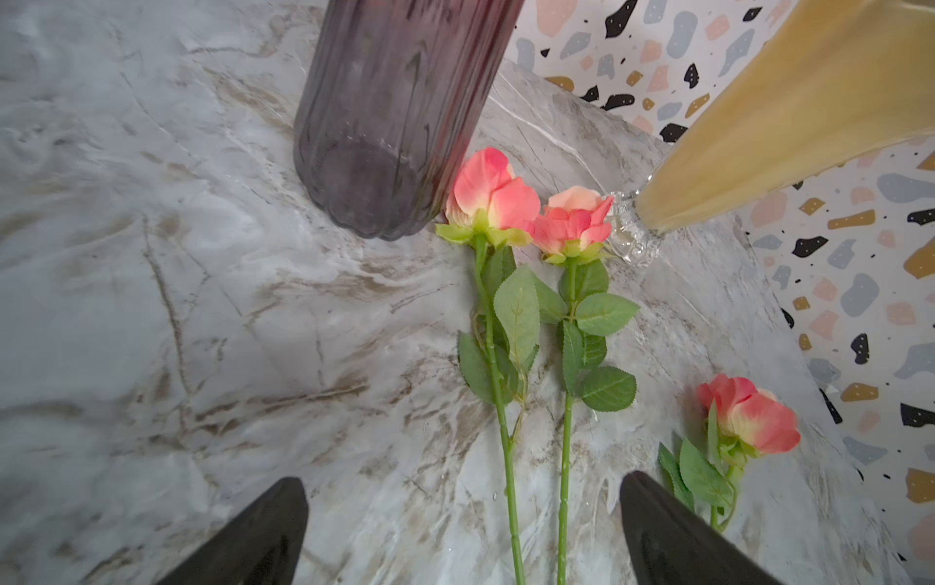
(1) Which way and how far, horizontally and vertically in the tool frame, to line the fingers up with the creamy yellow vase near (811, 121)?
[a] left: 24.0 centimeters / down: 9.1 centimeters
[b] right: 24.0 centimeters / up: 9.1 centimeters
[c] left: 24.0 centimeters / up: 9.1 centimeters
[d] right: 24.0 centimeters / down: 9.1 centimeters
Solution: b
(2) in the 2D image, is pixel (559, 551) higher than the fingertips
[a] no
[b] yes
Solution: a
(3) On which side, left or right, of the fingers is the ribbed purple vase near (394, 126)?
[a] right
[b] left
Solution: b
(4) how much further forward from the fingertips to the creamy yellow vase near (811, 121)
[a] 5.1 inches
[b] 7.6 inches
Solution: b
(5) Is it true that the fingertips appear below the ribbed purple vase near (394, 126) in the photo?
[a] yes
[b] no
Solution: a
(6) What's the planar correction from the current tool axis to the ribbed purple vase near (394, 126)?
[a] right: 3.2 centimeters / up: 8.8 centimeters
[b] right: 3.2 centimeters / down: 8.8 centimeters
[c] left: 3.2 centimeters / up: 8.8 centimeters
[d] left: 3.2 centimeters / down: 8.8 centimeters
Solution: c
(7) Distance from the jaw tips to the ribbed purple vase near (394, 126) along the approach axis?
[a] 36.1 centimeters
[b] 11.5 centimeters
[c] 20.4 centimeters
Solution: b
